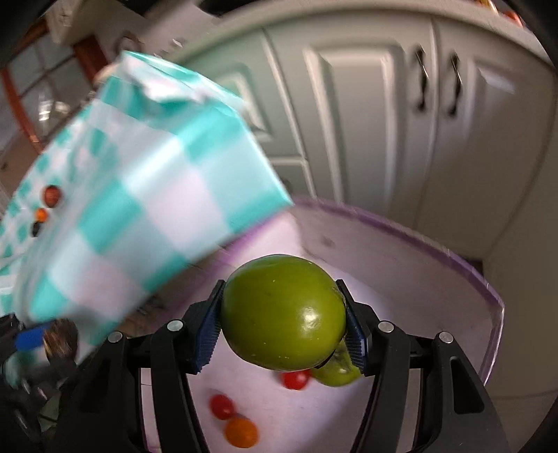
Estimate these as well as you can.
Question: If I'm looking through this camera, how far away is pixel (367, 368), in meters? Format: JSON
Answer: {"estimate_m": 0.063}

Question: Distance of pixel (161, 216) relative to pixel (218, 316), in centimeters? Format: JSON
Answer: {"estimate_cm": 10.7}

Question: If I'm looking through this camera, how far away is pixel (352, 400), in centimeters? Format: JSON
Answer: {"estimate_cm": 17.7}

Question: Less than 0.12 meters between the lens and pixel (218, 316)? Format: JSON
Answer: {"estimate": true}

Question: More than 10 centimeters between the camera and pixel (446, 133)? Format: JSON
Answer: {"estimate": true}

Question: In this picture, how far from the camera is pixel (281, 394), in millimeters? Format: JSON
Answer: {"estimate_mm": 203}

